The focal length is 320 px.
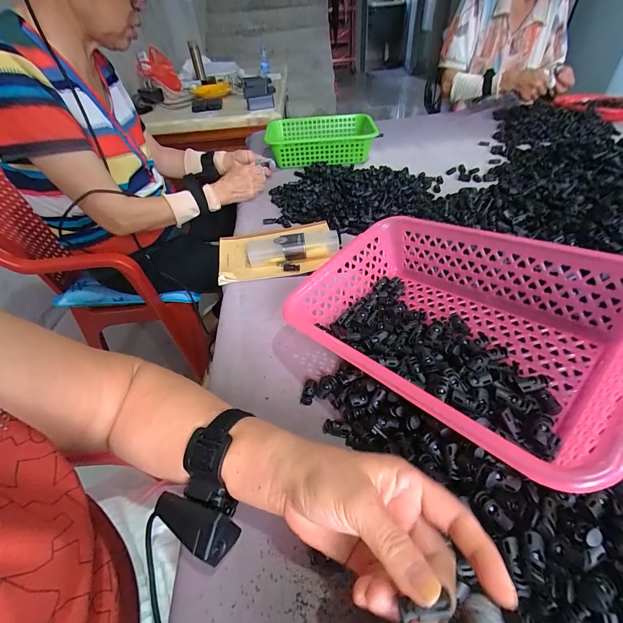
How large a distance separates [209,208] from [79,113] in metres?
0.276

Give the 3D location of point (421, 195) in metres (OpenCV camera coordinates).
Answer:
(0.242, -0.255, 0.705)

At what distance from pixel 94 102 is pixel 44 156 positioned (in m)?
0.214

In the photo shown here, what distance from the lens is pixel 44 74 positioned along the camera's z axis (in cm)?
52.4

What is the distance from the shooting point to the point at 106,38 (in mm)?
582

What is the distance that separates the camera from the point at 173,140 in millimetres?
1668

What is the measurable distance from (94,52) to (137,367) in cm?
74.1

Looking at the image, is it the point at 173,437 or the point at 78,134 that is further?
the point at 78,134

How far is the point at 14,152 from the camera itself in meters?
0.545

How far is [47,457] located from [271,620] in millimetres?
194

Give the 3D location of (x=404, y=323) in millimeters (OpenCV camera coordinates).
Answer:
(112, 14, 385)

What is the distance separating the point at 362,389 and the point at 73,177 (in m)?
0.612

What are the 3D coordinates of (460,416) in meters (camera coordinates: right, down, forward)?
(0.105, 0.074, 0.224)

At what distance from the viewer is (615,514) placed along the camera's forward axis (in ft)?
0.730

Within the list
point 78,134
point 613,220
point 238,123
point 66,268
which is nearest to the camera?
point 613,220

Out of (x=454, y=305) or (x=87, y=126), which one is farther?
(x=87, y=126)

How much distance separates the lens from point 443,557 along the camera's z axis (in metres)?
0.194

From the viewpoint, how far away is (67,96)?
0.566 meters

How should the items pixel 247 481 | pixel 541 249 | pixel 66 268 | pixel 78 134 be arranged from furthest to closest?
pixel 66 268 > pixel 78 134 > pixel 541 249 > pixel 247 481

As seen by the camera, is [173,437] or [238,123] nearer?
[173,437]

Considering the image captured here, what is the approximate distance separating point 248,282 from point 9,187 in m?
0.644

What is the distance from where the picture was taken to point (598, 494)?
0.231 metres

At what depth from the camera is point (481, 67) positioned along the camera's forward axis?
1.091 m
